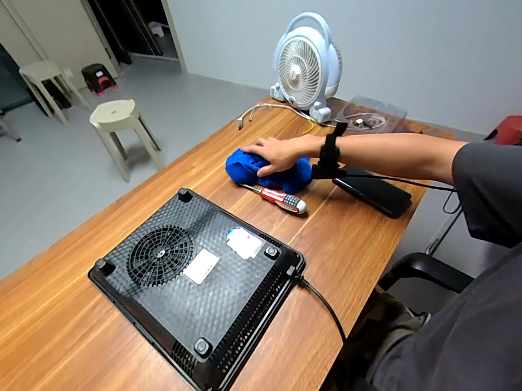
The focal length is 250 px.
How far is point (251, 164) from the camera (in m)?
0.583
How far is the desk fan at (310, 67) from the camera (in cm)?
75.5
